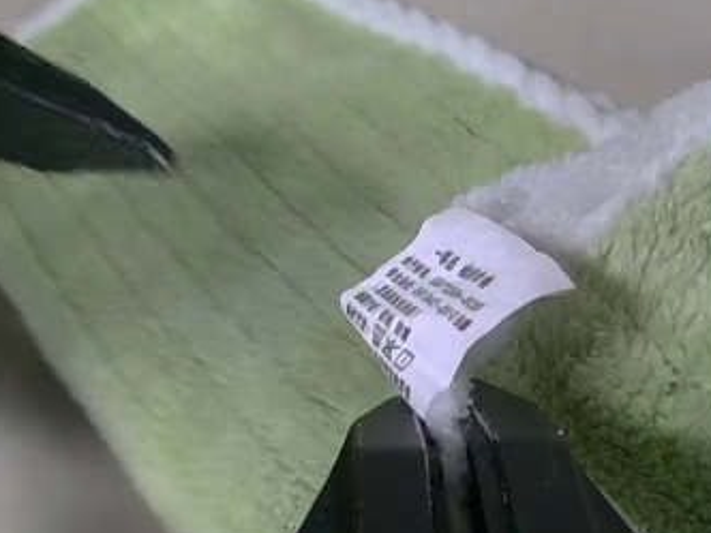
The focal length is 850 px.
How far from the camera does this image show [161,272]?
17.7 centimetres

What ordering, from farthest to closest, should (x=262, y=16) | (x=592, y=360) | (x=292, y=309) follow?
1. (x=262, y=16)
2. (x=292, y=309)
3. (x=592, y=360)

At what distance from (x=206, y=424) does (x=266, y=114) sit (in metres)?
0.083

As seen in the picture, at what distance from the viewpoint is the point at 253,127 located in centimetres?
20.1

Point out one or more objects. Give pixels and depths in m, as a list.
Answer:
- small white care label [446, 302]: 0.098 m

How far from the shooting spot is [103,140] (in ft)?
0.475

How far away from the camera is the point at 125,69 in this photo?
24.5cm

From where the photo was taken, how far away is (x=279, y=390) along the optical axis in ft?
0.474

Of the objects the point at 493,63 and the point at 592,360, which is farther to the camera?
the point at 493,63

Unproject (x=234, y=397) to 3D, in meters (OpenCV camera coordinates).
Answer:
(-0.022, 0.023, 0.150)

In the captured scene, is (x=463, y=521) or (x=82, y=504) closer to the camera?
(x=463, y=521)

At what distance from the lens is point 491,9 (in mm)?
205

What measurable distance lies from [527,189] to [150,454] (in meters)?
0.085

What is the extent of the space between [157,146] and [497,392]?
82 millimetres

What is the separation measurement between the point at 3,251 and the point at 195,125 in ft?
0.188

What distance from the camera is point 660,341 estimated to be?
10.6cm

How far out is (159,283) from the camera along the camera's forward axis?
174mm

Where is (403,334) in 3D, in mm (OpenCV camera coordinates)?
(6, 8, 97)
